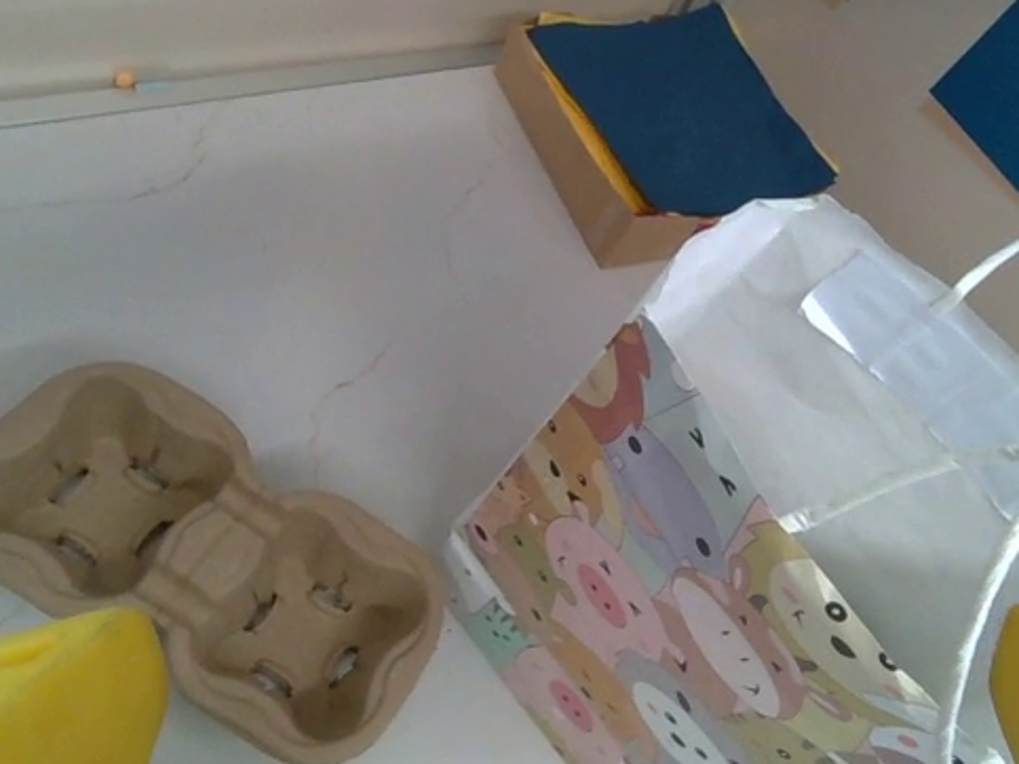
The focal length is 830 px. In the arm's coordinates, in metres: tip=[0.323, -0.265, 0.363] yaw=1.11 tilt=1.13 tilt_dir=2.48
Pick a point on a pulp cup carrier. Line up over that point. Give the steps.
Pulp cup carrier: pixel (182, 554)
Where the gripper would land: below the image
Error right in the image ≈ -0.061 m
Error up in the image ≈ 0.110 m
Image right, in the arm's axes = (cos(yaw), sin(yaw)) = (cos(1.11), sin(1.11)) = (0.445, 0.896)
Image up, in the arm's axes = (-sin(yaw), cos(yaw)) = (-0.896, 0.445)
Move = error right × image right + error up × image up = -0.061 × (0.445, 0.896) + 0.110 × (-0.896, 0.445) = (-0.126, -0.006) m
Goal = tip + move = (0.323, -0.265) + (-0.126, -0.006) = (0.197, -0.271) m
Distance to move = √((-0.126)² + (-0.006)²) = 0.126 m
Lined up to begin with (within 0.02 m)? 0.126 ≥ 0.02, so no
